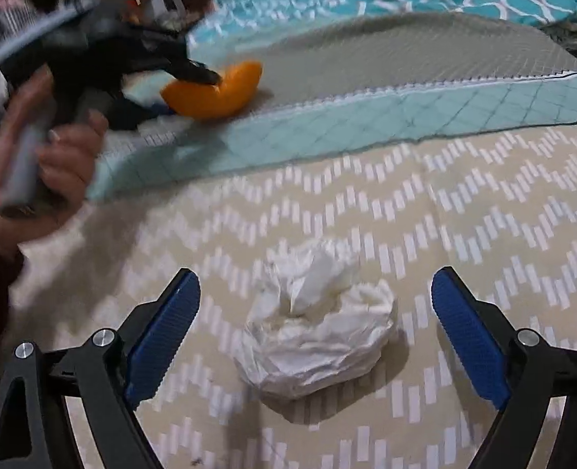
what is distance of the spot at pixel (x=144, y=97) to the camera
50 centimeters
Which one is less deep in the scene, the spot at pixel (x=274, y=415) or the spot at pixel (x=128, y=283)?
the spot at pixel (x=274, y=415)
Where along the depth axis is the spot at pixel (x=329, y=256), counting from the camera?
12 centimeters
Work out how far the spot at pixel (x=210, y=410) is from the camera's viewpoint.
13 centimeters
Report the point-to-point distance between the spot at pixel (x=210, y=410) and the spot at pixel (x=144, y=97).
55 centimeters
Based on this photo, what's the distance between the spot at pixel (x=128, y=283) and the spot at pixel (x=329, y=256)?
15 centimeters
is the spot at pixel (x=426, y=342) closer than 8 centimeters to the camera
Write 1 for yes and 0 for no.
0
What depth would a depth sensor at the camera report for the spot at pixel (x=183, y=392)?
14 centimeters
